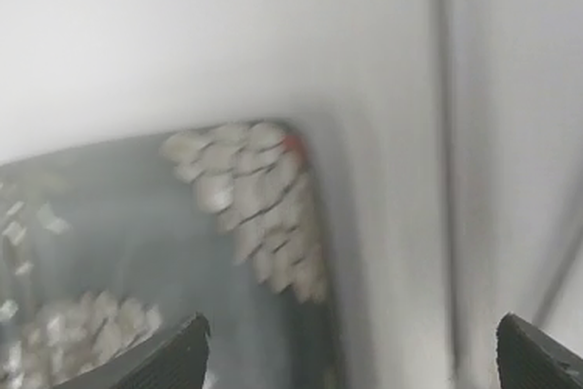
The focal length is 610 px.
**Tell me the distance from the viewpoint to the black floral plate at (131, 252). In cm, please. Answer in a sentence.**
Along the camera's viewing axis, the black floral plate at (131, 252) is 29.1 cm out.

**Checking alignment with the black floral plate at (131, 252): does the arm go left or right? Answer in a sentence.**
Aligning the TCP with the black floral plate at (131, 252) requires a shift to the left.

